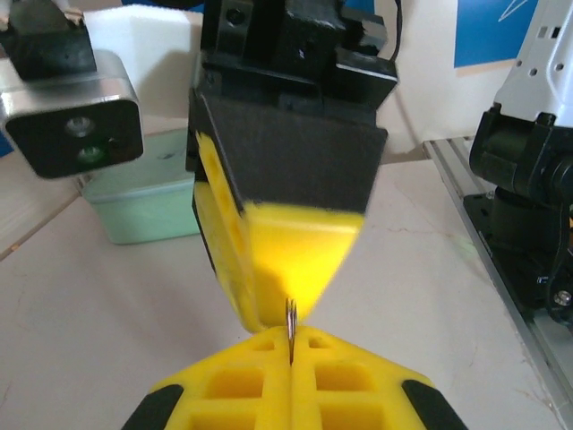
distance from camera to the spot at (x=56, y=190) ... 73.4 cm
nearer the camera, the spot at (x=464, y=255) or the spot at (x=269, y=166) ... the spot at (x=269, y=166)
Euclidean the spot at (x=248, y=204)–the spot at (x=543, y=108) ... 30.2 cm
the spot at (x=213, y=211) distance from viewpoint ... 13.2 cm
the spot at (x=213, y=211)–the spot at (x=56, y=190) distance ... 75.7 cm
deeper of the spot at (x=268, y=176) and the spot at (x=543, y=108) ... the spot at (x=543, y=108)
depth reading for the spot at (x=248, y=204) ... 8.9 cm
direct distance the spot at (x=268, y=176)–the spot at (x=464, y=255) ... 36.0 cm
